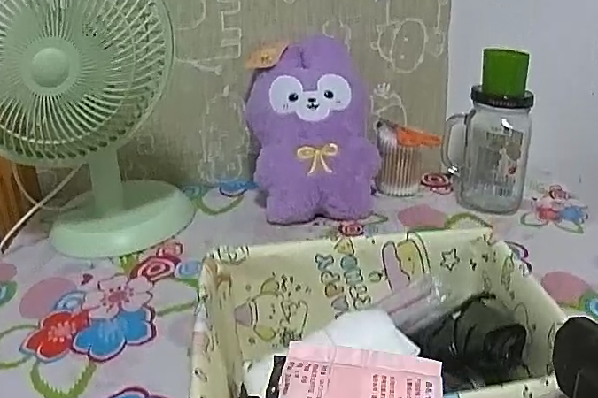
Question: To slide the purple plush toy until it touches the green lid, which way, right or left, must the purple plush toy be pushed as seen in the image?
[A] left
[B] right
Answer: [B] right

Question: Suppose a tracker confused the two and placed the green desk fan at the green lid's location. In the image, is its error toward the left or right?
[A] right
[B] left
Answer: [A] right

Question: If the robot collected items in top-down order as shown in the photo, which of the green desk fan or the purple plush toy would be collected later?
[A] the purple plush toy
[B] the green desk fan
Answer: [A] the purple plush toy

Question: Seen by the camera, which item is not farther left, the green desk fan or the purple plush toy?
[A] the purple plush toy
[B] the green desk fan
Answer: [A] the purple plush toy

